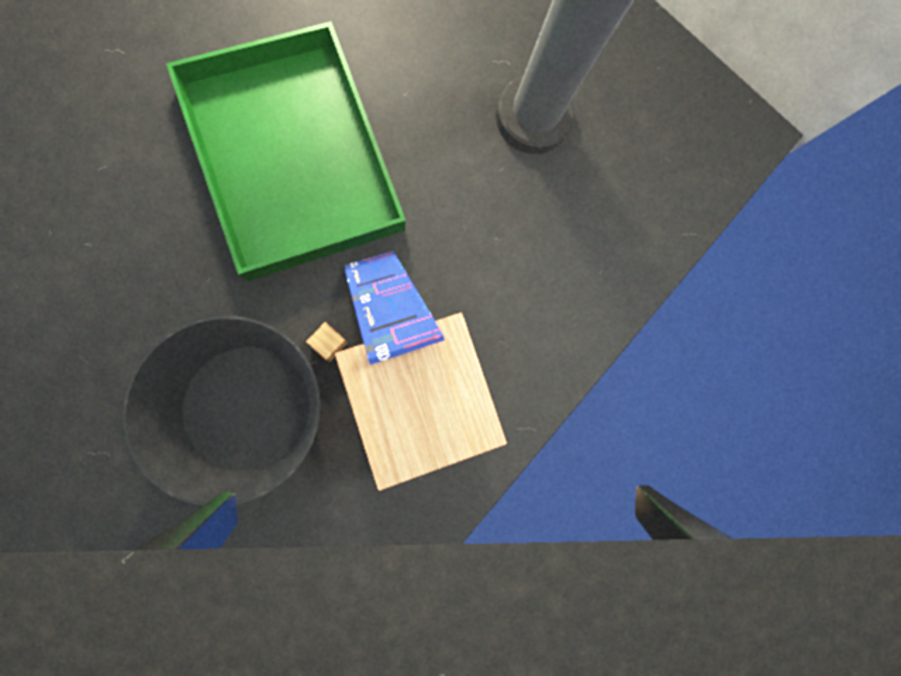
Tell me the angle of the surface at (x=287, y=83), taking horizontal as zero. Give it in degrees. 0 deg
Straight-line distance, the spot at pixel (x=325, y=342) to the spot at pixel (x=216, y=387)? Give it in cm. 12.4 centimeters
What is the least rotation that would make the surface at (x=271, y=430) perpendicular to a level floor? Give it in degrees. 90 deg
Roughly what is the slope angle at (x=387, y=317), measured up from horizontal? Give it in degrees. 55 deg
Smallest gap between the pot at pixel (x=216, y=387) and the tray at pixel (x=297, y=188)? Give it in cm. 5.6 centimeters
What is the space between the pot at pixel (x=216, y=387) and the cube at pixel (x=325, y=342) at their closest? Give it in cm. 1.7 centimeters
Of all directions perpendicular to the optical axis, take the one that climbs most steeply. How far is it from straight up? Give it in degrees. 81 deg
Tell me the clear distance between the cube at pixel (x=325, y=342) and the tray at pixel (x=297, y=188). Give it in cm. 7.4 centimeters
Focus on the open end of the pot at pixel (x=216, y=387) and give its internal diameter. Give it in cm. 16.4 centimeters
